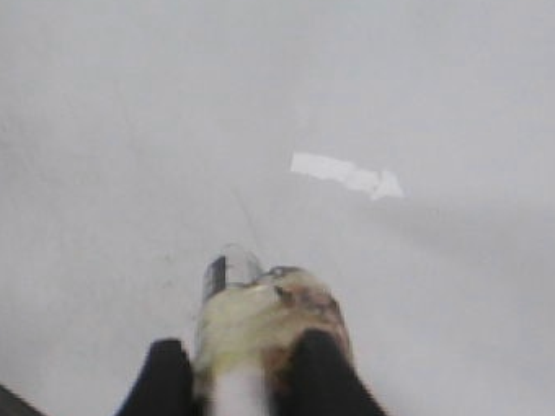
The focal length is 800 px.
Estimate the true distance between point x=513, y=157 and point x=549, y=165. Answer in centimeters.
About 1.1 cm, straight-line.
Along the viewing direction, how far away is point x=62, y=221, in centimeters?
I'd say 39.2 cm.
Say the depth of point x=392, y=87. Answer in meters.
I'd say 0.280 m.
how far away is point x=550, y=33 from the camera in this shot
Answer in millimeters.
It's about 245 mm away.
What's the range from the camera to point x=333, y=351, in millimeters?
Roughly 106 mm from the viewpoint.
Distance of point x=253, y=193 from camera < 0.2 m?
no
